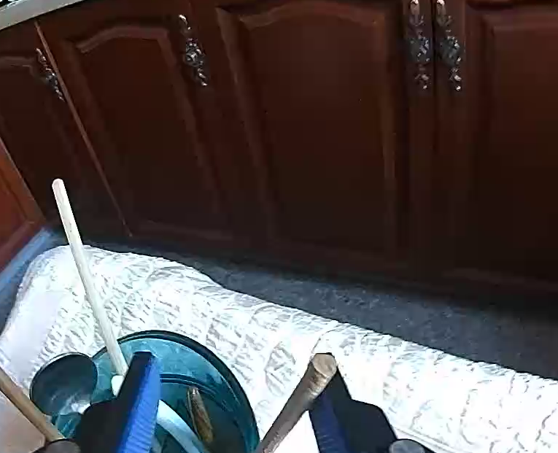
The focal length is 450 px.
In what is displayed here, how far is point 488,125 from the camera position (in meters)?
0.664

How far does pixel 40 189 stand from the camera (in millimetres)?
1258

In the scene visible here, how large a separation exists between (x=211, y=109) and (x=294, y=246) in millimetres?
366

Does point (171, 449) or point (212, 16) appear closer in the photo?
point (171, 449)

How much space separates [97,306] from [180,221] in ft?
3.005

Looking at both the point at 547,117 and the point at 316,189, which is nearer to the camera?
the point at 547,117

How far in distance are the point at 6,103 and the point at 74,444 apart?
4.056 feet

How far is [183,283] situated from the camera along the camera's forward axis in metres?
0.370

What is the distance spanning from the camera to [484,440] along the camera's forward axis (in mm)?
242

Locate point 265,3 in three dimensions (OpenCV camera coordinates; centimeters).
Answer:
(-1.3, -36.2, 66.7)

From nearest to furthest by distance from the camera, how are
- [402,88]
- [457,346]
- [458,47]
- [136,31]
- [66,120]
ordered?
[458,47] < [402,88] < [136,31] < [457,346] < [66,120]

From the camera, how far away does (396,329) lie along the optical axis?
37.33 inches

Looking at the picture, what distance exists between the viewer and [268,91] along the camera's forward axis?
0.780 m

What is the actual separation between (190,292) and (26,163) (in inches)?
43.08

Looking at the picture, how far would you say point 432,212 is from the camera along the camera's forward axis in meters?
0.822

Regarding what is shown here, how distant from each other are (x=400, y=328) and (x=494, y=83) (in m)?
0.556

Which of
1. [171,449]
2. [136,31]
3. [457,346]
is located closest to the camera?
[171,449]

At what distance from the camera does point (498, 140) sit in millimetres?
673

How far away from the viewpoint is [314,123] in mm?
793

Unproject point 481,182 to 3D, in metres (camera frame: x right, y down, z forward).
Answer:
(0.359, -0.080, 0.737)

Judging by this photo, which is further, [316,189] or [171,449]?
[316,189]

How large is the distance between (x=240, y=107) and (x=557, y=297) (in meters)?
0.762

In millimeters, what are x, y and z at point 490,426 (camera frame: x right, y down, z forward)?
(138, 123, 244)
